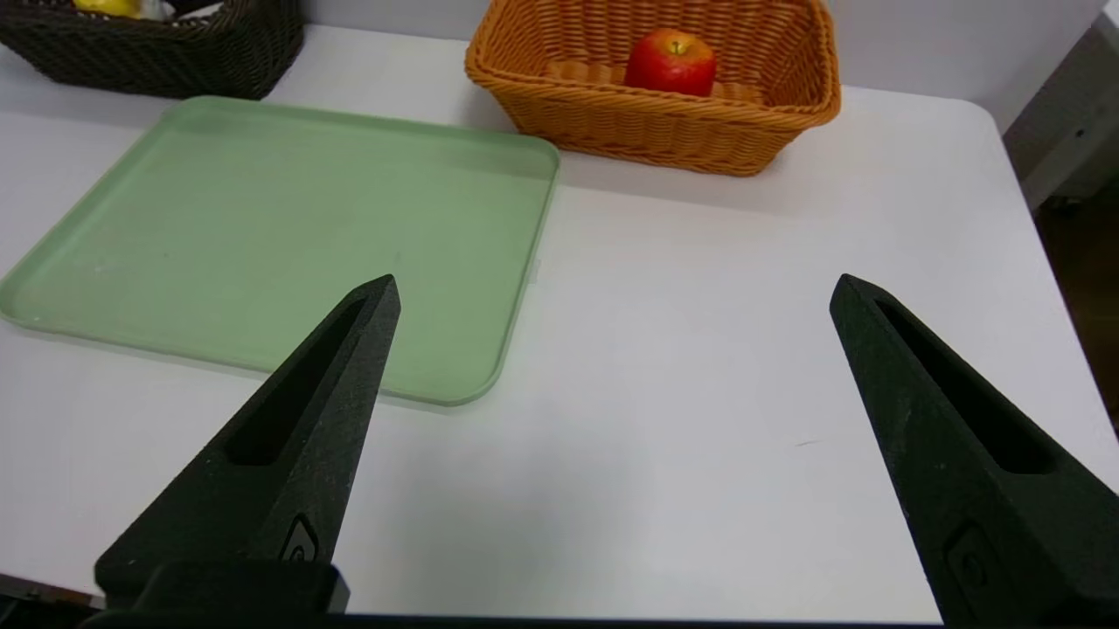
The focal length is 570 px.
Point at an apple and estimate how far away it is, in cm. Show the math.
Pixel: (670, 60)
Edge pixels: (629, 55), (716, 67)
Size in the image = sqrt((716 - 629)**2 + (67 - 55)**2) = 88 px
Actual size ~ 7.2 cm
Depth = focal length * actual size / size in the image = 570 * 7.2 / 88 = 46.6 cm
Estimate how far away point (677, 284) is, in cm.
42.8
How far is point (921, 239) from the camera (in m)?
0.46
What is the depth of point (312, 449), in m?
0.08
